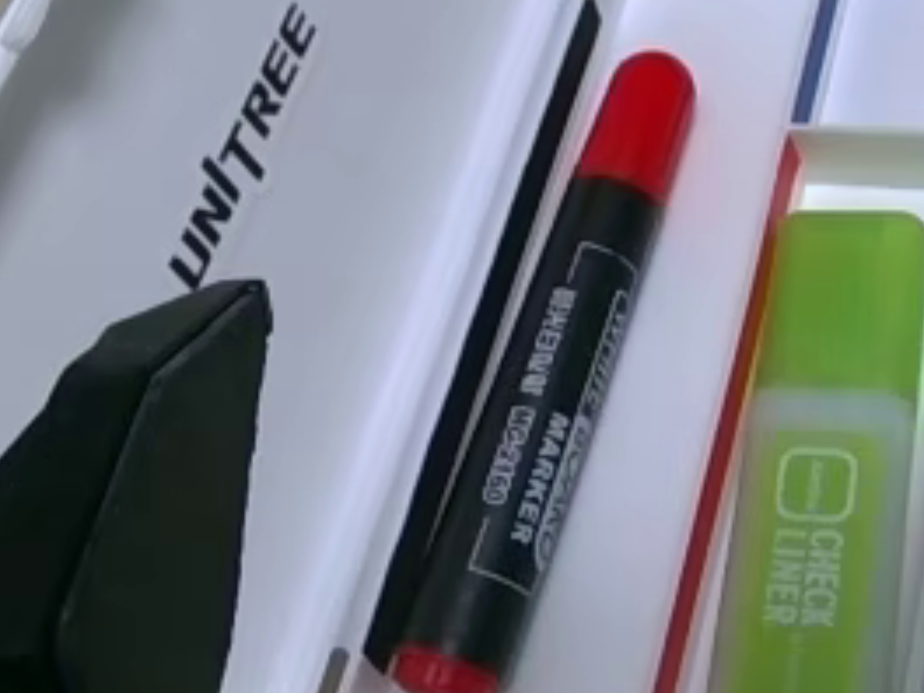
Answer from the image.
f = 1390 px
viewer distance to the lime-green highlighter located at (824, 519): 8 inches
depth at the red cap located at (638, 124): 10 inches
